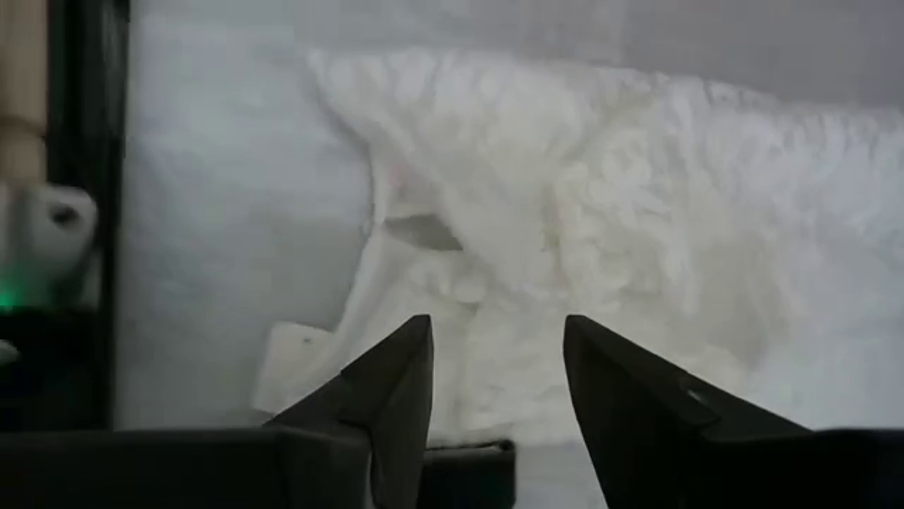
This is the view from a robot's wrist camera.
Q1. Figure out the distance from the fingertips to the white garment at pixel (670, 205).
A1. 0.221 meters

